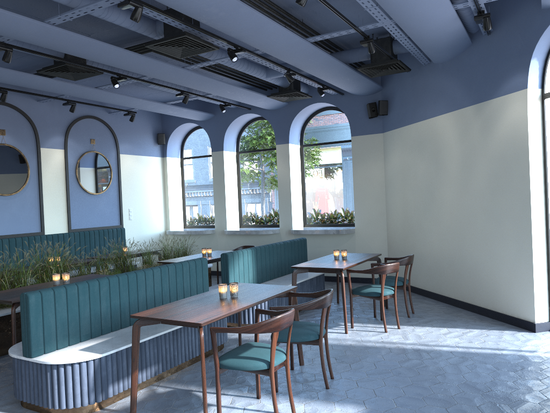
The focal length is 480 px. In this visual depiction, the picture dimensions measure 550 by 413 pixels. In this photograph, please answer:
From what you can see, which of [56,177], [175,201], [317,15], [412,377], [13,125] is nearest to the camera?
[412,377]

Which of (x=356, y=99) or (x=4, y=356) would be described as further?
(x=356, y=99)

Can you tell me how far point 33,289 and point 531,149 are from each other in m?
5.58

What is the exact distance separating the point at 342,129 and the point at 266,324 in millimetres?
6656

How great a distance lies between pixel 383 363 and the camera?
14.7 feet

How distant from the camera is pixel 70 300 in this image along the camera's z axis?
12.9 ft

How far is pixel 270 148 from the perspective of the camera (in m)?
10.1

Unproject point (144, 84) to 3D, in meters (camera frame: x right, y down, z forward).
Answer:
(-2.12, -1.99, 7.76)

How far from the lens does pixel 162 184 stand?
11.0 metres

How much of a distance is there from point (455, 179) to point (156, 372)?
4.57 metres

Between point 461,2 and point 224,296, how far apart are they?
12.3ft

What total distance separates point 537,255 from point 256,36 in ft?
12.9

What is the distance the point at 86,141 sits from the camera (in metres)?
9.21

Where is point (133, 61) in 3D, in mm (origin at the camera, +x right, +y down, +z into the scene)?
(-1783, -1831, 6002)

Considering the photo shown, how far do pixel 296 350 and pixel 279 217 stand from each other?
4733 mm

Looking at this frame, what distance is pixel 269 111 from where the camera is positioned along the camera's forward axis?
9.57m

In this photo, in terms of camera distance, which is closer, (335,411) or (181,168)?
(335,411)

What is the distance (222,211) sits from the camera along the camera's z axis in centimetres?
1023

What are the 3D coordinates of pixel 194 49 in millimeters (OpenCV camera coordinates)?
(-950, -1840, 5598)

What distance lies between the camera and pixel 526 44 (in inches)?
205

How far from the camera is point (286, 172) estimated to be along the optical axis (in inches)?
371

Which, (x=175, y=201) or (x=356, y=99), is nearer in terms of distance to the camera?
(x=356, y=99)

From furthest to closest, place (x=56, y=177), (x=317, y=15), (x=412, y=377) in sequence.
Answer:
(x=56, y=177) > (x=317, y=15) > (x=412, y=377)
